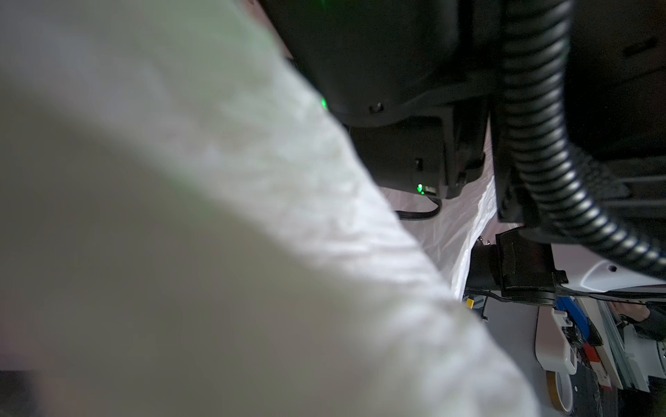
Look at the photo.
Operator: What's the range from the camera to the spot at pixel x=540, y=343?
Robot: 50.1 cm
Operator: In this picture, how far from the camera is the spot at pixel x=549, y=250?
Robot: 25.4 cm
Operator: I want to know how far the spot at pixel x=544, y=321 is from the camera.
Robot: 52.2 cm
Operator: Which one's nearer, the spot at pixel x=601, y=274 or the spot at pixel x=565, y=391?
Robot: The spot at pixel x=601, y=274
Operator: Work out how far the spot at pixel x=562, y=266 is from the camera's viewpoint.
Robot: 24.0 cm
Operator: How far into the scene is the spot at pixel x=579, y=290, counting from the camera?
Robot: 24.1 cm
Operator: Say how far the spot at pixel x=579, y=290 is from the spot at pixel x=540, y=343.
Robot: 37.7 cm
